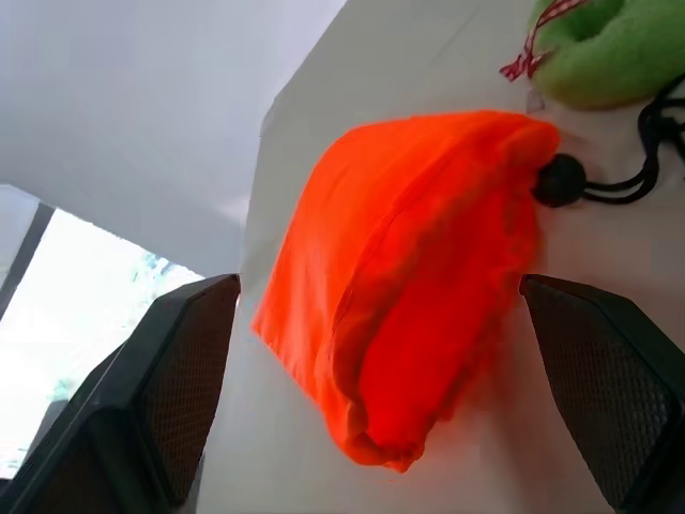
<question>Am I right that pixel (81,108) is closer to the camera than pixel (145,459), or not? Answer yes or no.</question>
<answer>No.</answer>
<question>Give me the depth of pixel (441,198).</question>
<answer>11.1cm.</answer>
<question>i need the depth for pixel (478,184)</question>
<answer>11.2cm.</answer>
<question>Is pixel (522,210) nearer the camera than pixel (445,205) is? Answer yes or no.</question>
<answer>No.</answer>
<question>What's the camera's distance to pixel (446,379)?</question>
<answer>12.4cm.</answer>
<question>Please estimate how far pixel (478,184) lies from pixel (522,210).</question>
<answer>2.7cm.</answer>
